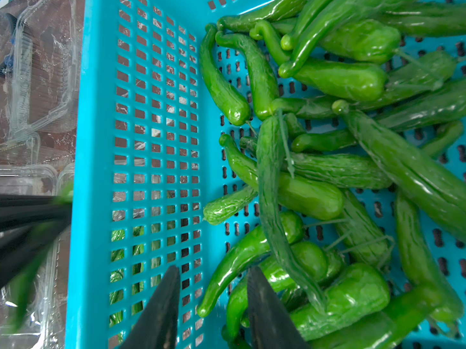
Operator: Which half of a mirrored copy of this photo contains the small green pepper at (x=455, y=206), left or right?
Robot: left
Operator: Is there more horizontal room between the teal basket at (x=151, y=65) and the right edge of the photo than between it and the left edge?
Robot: yes
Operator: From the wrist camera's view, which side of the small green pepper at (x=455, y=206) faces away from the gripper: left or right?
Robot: right
